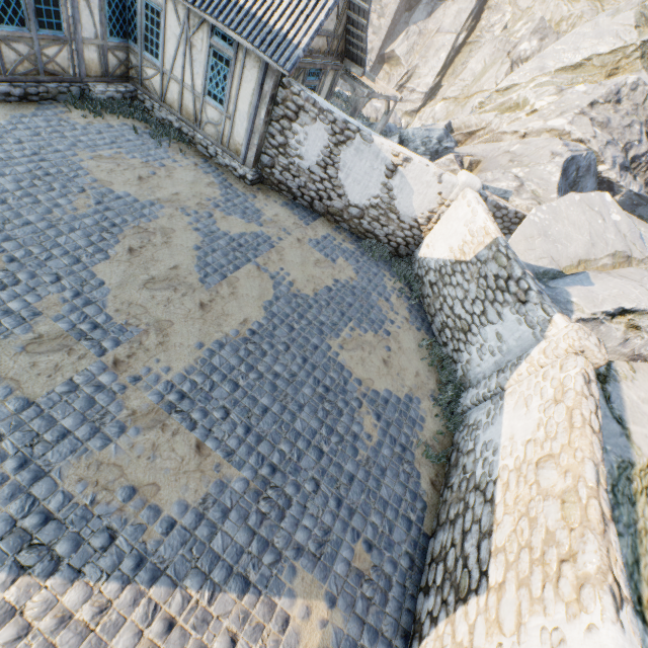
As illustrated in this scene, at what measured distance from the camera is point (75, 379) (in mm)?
5090

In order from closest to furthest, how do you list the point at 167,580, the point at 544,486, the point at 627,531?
the point at 167,580 < the point at 544,486 < the point at 627,531

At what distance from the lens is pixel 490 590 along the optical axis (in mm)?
4133

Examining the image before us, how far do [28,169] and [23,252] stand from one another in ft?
8.81

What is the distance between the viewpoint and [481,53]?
86.9 feet

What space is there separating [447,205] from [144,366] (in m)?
9.19

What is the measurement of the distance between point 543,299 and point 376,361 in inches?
150

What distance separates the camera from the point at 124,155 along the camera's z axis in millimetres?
8906

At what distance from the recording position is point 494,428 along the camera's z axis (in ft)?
20.7

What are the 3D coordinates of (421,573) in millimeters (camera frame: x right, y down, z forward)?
(1626, 4152, 5391)

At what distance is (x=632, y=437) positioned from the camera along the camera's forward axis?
5.80 metres

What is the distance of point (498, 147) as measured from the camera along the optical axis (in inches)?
607

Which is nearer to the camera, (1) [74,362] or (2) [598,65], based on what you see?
(1) [74,362]

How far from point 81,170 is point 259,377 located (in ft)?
22.4

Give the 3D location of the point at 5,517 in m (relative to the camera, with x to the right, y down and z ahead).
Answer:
(-3.82, 2.33, 3.89)

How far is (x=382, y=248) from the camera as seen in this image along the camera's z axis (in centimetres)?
1118

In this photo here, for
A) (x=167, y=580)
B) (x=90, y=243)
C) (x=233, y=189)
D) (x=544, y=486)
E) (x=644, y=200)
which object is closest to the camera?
(x=167, y=580)

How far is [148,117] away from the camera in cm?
1018

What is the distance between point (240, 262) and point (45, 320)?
4.03 m

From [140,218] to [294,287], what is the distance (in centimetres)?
399

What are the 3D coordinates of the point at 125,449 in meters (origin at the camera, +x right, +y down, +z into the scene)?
(-2.94, 1.85, 4.79)

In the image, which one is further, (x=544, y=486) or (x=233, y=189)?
(x=233, y=189)

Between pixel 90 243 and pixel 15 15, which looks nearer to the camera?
pixel 90 243
